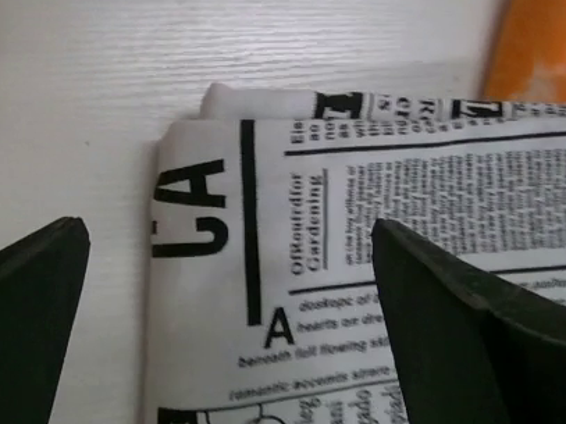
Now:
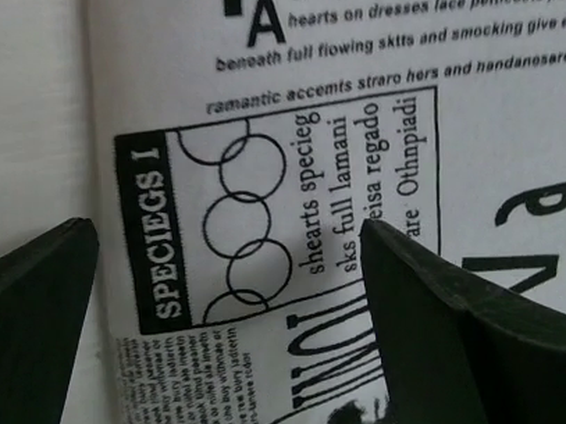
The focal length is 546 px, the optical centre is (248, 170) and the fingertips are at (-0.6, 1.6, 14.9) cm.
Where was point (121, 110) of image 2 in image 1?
[165, 390]
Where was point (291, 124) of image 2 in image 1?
[296, 408]
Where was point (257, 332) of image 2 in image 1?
out of view
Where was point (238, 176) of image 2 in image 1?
out of view
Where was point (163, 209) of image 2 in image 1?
out of view
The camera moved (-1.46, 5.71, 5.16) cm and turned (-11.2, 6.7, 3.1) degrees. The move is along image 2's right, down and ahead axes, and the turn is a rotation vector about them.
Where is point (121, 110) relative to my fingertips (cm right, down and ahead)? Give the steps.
In image 1: (165, 390)
Lens distortion: small
With the camera's turn undone = (165, 390) rotated by (11.2, -6.7, -3.1) degrees = (114, 283)
Shift in y = 283 - 110 = 173 px
Pixels from centre = 283 - 170 = 113 px
Depth = (focal length * move down - pixels from centre * move ahead) / shift = (546 * 5.71 - 113 * 5.16) / 173 = (3117.66 - 583.08) / 173 = 2534.58 / 173 = 14.7 cm
Right of the camera = (x - centre x) * depth / focal length = (121 - 248) * 14.7 / 546 = -3.4 cm
Down from the camera = (y - centre y) * depth / focal length = (110 - 170) * 14.7 / 546 = -1.6 cm
From the fingertips = (right, down, depth) - fingertips = (-3.4, -1.6, 14.7) - (-0.6, 1.6, 14.9) = (-2.8, -3.2, -0.2) cm
Between the fingers? no
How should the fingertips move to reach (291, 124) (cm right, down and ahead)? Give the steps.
In image 1: (296, 408)
Lens distortion: small
With the camera's turn undone = (296, 408) rotated by (11.2, -6.7, -3.1) degrees = (240, 288)
Shift in y = 288 - 124 = 164 px
Pixels from centre = 288 - 170 = 118 px
Depth = (focal length * move down - pixels from centre * move ahead) / shift = (546 * 5.71 - 118 * 5.16) / 164 = (3117.66 - 608.88) / 164 = 2508.78 / 164 = 15.3 cm
Right of the camera = (x - centre x) * depth / focal length = (291 - 248) * 15.3 / 546 = 1.2 cm
Down from the camera = (y - centre y) * depth / focal length = (124 - 170) * 15.3 / 546 = -1.3 cm
From the fingertips = (right, down, depth) - fingertips = (1.2, -1.3, 15.3) - (-0.6, 1.6, 14.9) = (1.8, -2.9, 0.4) cm
Between the fingers? no
